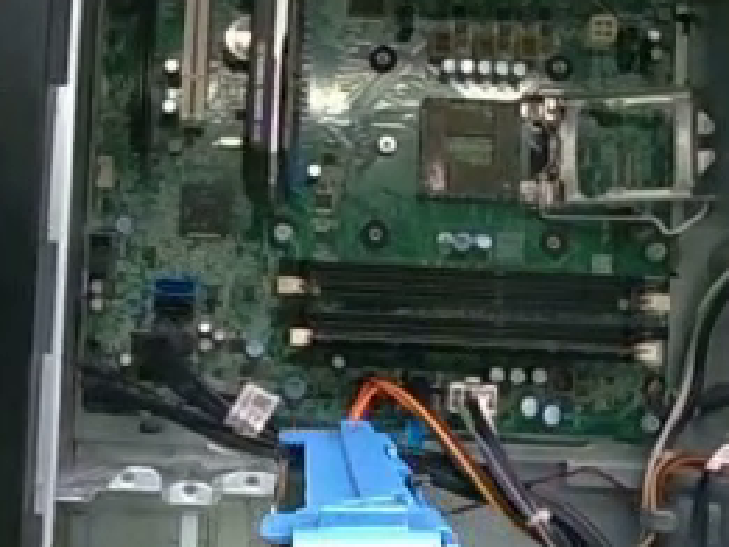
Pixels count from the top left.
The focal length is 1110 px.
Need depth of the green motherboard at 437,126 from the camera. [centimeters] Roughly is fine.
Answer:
Roughly 47 cm
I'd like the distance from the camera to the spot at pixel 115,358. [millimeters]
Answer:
Roughly 445 mm
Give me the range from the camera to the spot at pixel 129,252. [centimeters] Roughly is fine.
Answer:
Roughly 46 cm
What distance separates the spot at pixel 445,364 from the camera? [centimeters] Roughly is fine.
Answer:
Roughly 45 cm
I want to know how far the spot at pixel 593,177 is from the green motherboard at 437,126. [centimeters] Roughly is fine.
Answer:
Roughly 7 cm
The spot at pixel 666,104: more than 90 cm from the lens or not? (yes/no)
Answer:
No
